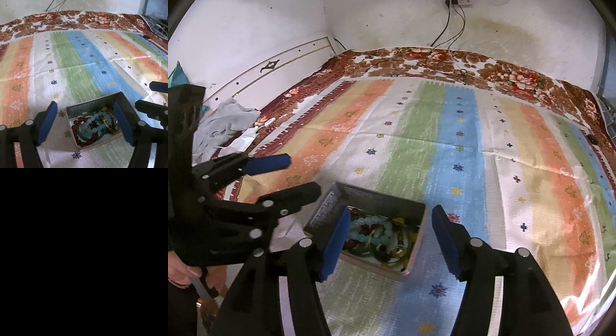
Could you check if the floral blanket near (x=67, y=17) is closer to the camera than 40 cm? Yes or no? no
Could you check if the striped cloth near (x=76, y=60) is closer to the camera than 17 cm? Yes or no? no
Could you check if the shallow rectangular metal tin near (x=125, y=100) is closer to the camera than 16 cm? Yes or no? no
Could you check if the spot at pixel (x=135, y=113) is closer to the camera than 15 cm? Yes or no? no
Could you check if the spot at pixel (x=112, y=121) is closer to the camera than 12 cm? Yes or no? no
